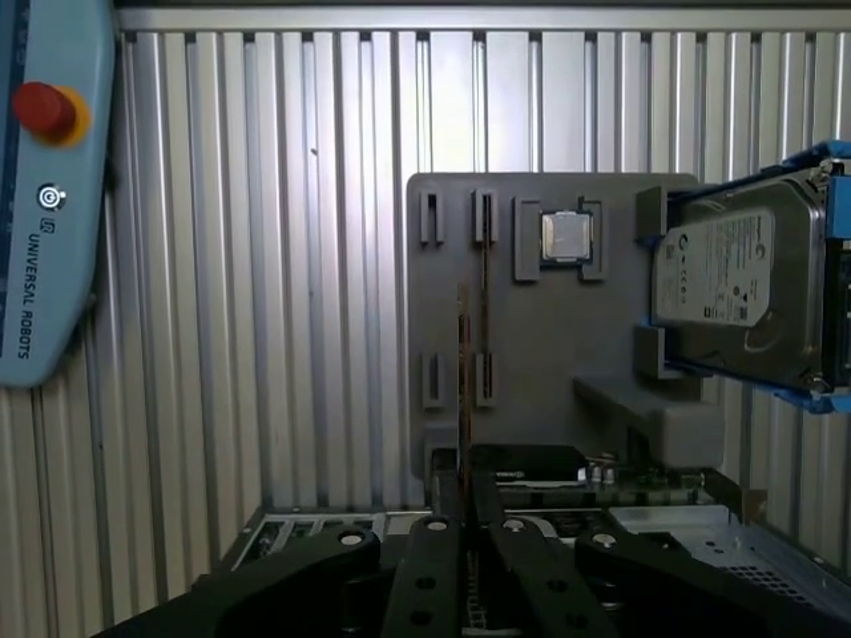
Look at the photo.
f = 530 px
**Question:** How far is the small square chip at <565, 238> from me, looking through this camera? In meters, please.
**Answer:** 0.355

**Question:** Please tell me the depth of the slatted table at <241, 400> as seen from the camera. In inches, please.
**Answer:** 14.7

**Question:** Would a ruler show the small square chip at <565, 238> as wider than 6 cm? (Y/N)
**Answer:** N

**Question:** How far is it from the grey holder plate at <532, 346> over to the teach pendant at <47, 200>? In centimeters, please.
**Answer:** 32.7

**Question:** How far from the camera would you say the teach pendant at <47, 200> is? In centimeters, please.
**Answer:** 32.2

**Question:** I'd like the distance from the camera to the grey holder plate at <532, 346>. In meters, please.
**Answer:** 0.371

